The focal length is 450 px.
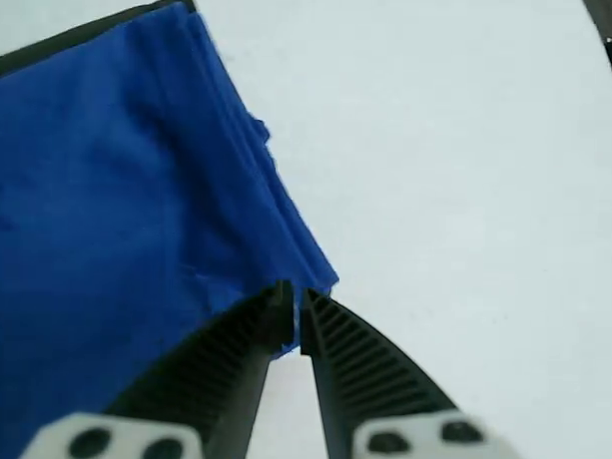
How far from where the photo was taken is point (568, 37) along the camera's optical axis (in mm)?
282

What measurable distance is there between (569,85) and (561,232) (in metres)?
0.094

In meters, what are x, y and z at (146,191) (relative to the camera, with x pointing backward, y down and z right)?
(-0.213, -0.018, -0.075)

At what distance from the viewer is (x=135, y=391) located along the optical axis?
3.47 inches

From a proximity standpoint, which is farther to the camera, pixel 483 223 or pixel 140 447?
pixel 483 223

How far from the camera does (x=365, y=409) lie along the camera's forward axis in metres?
0.084

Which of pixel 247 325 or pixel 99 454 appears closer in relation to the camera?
pixel 99 454

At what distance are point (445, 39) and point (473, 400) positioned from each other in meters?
0.209

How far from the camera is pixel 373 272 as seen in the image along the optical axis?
24.4 centimetres

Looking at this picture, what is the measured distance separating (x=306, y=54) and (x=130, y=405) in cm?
21.4

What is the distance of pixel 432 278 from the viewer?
9.83 inches

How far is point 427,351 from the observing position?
24.5cm

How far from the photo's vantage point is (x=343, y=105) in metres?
0.252

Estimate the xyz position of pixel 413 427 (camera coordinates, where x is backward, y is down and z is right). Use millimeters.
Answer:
(-77, 34, 18)

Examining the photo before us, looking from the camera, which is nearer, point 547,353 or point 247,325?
point 247,325

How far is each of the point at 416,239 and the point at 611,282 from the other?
0.125m

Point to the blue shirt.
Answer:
[107,172]

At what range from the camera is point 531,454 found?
0.806 ft
